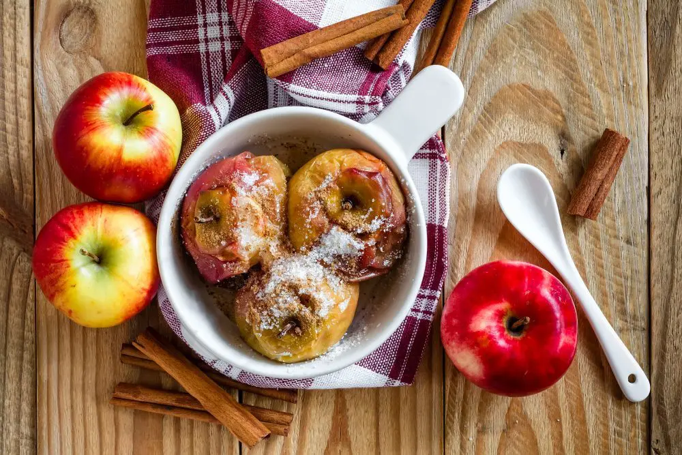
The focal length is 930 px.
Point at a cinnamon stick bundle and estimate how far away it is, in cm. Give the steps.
Pixel: (196, 404)
Edge pixels: (114, 389), (290, 422)
Size in the image = sqrt((290 - 114)^2 + (422 - 389)^2) = 179 px
True size: about 9.9 cm
Depth = focal length * true size / size in the image = 930 * 9.9 / 179 = 51.4 cm
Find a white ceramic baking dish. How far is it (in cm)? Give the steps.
Pixel: (315, 137)
Edge pixels: (198, 350), (446, 69)
Size in the image = sqrt((446 - 198)^2 + (350 - 69)^2) = 375 px
True size: about 19.1 cm
Depth = focal length * true size / size in the image = 930 * 19.1 / 375 = 47.4 cm
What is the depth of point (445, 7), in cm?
51.7
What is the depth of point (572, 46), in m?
0.531
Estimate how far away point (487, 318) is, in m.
0.492
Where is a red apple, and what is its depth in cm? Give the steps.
Pixel: (510, 327)
Edge pixels: (454, 289), (567, 368)
Size in the image = sqrt((567 - 454)^2 + (368 - 289)^2) = 138 px
True size: about 7.3 cm
Depth = focal length * true size / size in the image = 930 * 7.3 / 138 = 49.2 cm
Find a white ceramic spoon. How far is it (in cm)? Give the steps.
Pixel: (550, 242)
Edge pixels: (509, 168), (642, 398)
Size in the image = sqrt((642 - 509)^2 + (398 - 168)^2) = 266 px
True size: about 14.9 cm
Depth = focal length * true size / size in the image = 930 * 14.9 / 266 = 52.1 cm
